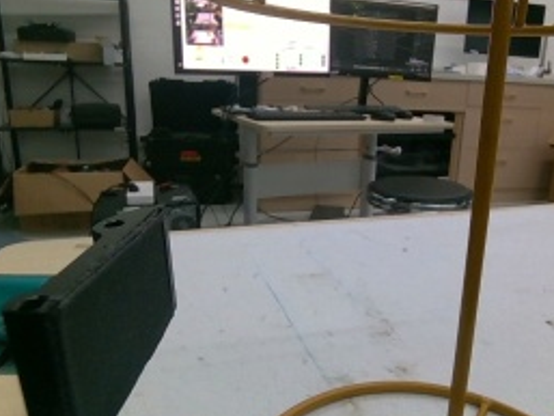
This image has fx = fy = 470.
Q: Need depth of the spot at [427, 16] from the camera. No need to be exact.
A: 197 cm
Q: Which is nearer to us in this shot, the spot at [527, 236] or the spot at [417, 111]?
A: The spot at [527, 236]
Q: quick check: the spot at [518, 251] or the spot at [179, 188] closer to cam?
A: The spot at [518, 251]
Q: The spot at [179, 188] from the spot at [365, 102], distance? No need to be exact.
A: 93 cm
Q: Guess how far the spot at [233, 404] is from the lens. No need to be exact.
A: 24 cm
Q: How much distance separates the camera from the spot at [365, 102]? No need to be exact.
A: 217 cm
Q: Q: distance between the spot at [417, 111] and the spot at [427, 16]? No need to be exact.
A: 91 cm
